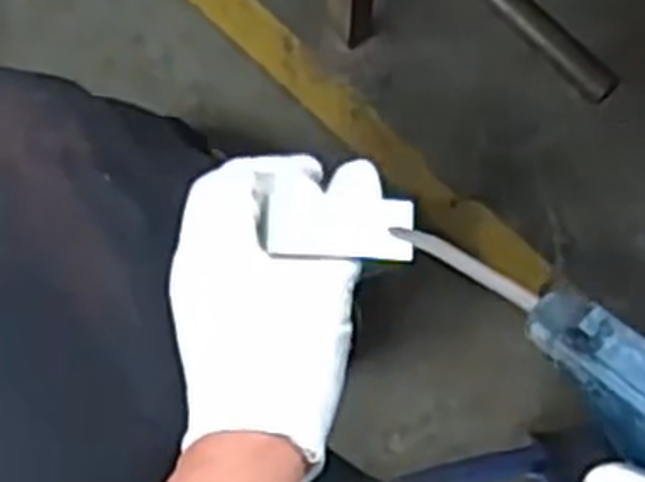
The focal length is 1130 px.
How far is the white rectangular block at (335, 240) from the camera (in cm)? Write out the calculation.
Edges: (259, 222), (413, 231)
Actual size ≈ 6.3 cm
Size in the image = √((413 − 259)² + (231 − 222)²) = 154 px
Depth = focal length × actual size / size in the image = 1130 × 6.3 / 154 = 46.2 cm
